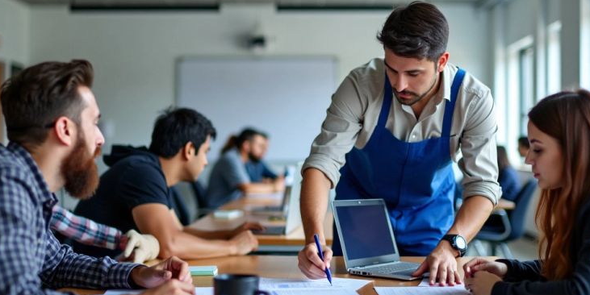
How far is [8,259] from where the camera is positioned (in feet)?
3.86

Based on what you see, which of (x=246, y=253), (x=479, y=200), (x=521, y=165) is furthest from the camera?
(x=521, y=165)

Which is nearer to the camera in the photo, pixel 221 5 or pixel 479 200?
pixel 479 200

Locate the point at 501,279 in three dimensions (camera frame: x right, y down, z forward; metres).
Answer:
(0.46, 0.29, 1.59)

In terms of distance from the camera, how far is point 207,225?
3598mm

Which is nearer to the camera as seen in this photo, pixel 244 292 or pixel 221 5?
pixel 244 292

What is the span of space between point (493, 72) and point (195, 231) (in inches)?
267

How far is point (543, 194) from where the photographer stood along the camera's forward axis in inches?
67.8

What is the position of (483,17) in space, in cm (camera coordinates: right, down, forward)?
(245, -170, 928)

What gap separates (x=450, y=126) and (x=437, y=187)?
229mm

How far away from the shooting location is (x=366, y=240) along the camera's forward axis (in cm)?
197

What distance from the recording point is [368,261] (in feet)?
6.38

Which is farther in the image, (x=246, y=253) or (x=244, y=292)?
(x=246, y=253)

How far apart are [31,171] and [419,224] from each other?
4.21ft

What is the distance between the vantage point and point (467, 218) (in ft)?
6.47

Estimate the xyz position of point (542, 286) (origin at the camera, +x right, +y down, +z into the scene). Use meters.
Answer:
(0.49, 0.28, 1.43)

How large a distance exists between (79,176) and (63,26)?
8670 mm

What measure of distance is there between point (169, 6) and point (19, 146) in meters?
6.03

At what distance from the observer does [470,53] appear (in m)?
9.26

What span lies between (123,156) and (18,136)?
1415 mm

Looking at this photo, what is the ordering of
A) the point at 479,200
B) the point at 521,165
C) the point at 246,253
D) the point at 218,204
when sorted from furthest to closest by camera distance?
the point at 521,165
the point at 218,204
the point at 246,253
the point at 479,200

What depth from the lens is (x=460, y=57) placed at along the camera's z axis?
9227mm

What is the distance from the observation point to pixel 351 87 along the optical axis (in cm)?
224
